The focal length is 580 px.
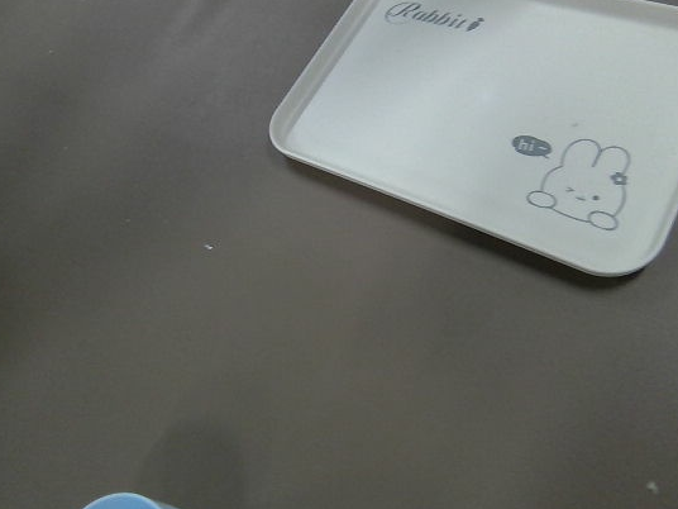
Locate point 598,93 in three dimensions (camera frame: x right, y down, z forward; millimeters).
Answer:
(189, -117, 416)

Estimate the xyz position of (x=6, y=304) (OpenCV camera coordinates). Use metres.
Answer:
(-0.280, 0.042, 0.502)

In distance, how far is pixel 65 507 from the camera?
0.406 meters

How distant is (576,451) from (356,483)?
0.421ft

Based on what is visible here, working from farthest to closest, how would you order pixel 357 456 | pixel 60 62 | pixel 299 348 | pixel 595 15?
pixel 60 62, pixel 595 15, pixel 299 348, pixel 357 456

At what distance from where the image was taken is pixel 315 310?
0.413 metres

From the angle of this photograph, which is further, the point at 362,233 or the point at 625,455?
the point at 362,233

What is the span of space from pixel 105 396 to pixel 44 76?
38.1cm

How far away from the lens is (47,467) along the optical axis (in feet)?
1.389

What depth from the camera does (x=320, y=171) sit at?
18.27 inches

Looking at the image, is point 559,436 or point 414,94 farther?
point 414,94

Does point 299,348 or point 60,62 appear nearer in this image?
point 299,348

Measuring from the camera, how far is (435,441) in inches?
13.85

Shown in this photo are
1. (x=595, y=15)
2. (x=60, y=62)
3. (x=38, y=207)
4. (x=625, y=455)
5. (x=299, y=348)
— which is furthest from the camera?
(x=60, y=62)

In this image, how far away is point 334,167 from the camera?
18.07 inches

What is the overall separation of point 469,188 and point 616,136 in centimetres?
10.6

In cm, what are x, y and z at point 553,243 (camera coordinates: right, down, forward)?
(14.0, -0.7, 37.9)

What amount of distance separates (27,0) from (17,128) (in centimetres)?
21.2

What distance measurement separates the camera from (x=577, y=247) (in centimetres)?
37.3

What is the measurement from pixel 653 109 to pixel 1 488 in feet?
1.744

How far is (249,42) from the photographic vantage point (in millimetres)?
556

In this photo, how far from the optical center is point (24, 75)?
64.1 centimetres

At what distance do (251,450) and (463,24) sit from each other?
371 mm
